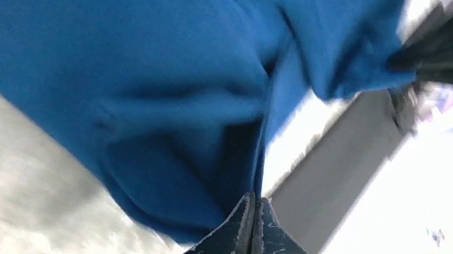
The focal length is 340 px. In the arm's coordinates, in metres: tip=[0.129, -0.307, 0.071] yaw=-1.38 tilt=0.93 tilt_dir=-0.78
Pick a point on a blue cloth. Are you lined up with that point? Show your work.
Blue cloth: pixel (162, 64)
Where the gripper would land if it went straight down: (201, 175)
Offset right in the picture ≈ -0.015 m
Offset up in the picture ≈ 0.057 m
Picture right, in the arm's axes = (cos(yaw), sin(yaw)) = (cos(-1.38), sin(-1.38)) = (0.190, -0.982)
Picture up, in the arm's axes = (-sin(yaw), cos(yaw)) = (0.982, 0.190)
Move = offset right × picture right + offset up × picture up = -0.015 × (0.190, -0.982) + 0.057 × (0.982, 0.190) = (0.053, 0.026) m
Target = tip + move = (0.129, -0.307) + (0.053, 0.026) = (0.182, -0.281) m
Length of the move = √(0.053² + 0.026²) = 0.059 m
Lined up (within 0.02 m)? 0.059 ≥ 0.02, so no
